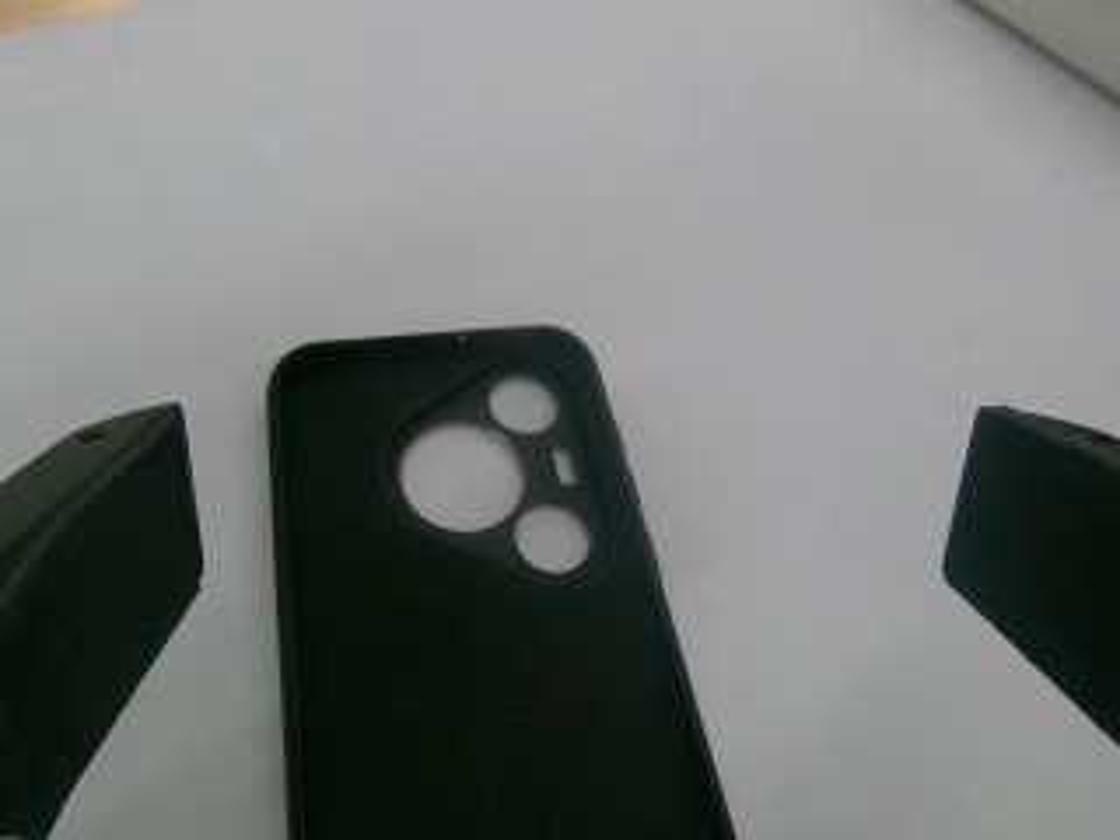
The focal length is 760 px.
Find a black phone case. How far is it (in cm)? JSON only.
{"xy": [491, 719], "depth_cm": 15.2}
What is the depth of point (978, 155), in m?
0.279
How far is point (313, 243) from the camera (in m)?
0.214
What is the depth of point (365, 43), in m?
0.265
